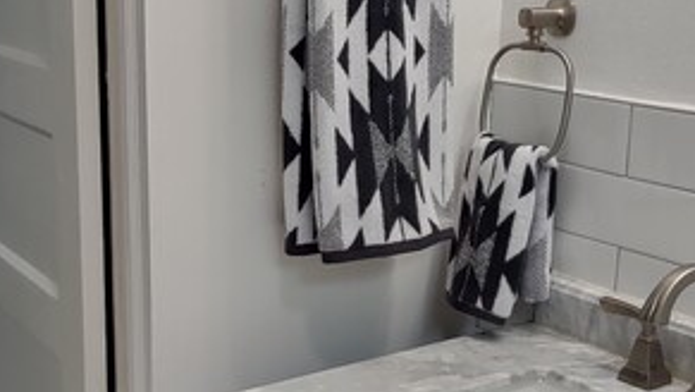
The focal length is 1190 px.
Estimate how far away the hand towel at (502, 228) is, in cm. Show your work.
Edges: (522, 144), (491, 324)
Actual size: about 25.4 cm
Size in the image = sqrt((522 - 491)^2 + (324 - 144)^2) = 183 px
Distance = focal length * actual size / size in the image = 1190 * 25.4 / 183 = 165.2 cm
